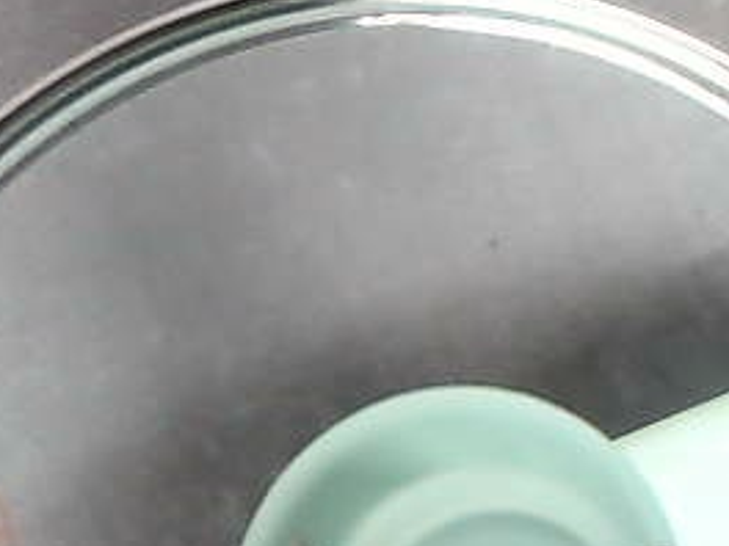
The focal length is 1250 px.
1. I'd like the distance from the camera to point (495, 326).
Options: 23.9 inches | 17.0 inches | 12.0 inches | 8.6 inches
17.0 inches
2. How far off is point (200, 511) from whoever took this picture?
Options: 26.3 inches | 42.1 inches | 16.4 inches | 67.5 inches
16.4 inches
3. what is distance of point (570, 136) to the camera
Options: 32.7 inches | 17.5 inches
17.5 inches
4. the depth at point (509, 304)?
Options: 17.0 inches | 26.2 inches
17.0 inches
